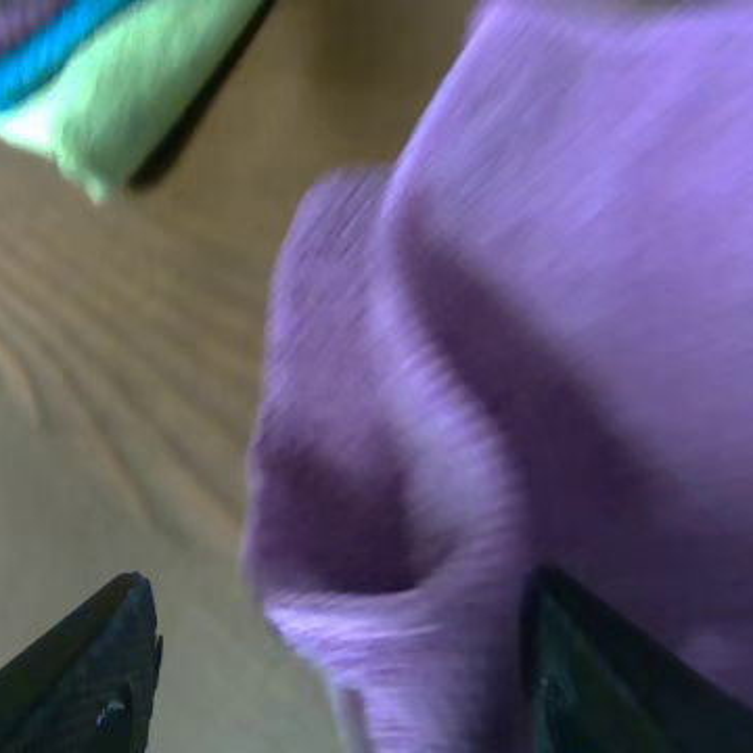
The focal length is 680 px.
How far forward of the tool tip is the blue cloth at <3, 84>, along the tool axis? Use centimetres.
Answer:
about 18.9cm
Am I to the right of the blue cloth at <3, 84>, meaning I should slide left? (Y/N)
Answer:
Y
Should the gripper go up or down in the onboard camera view so it's aimed squarely at the blue cloth at <3, 84>?
Answer:
up
